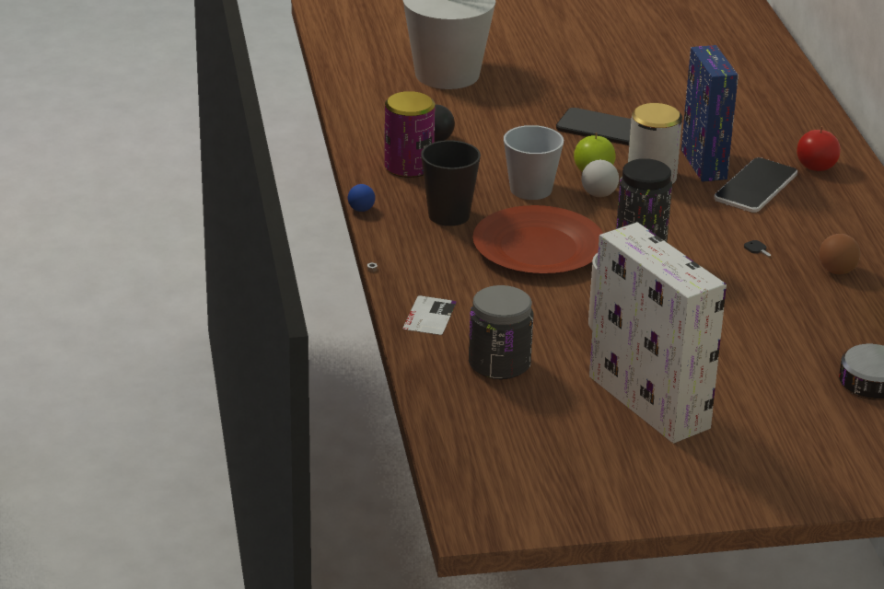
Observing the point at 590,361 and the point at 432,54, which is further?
the point at 432,54

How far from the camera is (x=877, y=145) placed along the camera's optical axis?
11.257 feet

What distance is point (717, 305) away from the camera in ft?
8.468

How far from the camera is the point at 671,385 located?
2.623m

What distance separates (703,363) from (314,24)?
128.6 cm

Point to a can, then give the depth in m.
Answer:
[407,132], 3.165 m

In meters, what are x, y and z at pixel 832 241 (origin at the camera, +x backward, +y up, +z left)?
(-2.977, 0.073, -0.540)

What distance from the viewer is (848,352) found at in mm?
2774

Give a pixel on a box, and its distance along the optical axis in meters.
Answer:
(709, 112), 3.158 meters

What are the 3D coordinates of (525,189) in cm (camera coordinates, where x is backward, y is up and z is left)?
(-315.2, 15.4, -12.2)

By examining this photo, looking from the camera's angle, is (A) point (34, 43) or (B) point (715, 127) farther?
(A) point (34, 43)

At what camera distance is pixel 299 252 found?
4.335m

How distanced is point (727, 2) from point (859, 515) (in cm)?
144.8

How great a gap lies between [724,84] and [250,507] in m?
0.924

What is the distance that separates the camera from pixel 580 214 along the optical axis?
3097 millimetres

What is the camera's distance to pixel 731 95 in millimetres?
3150

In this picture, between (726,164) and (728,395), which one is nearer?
(728,395)

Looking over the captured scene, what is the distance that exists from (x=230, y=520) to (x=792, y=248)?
1.099 meters

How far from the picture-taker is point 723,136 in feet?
10.450
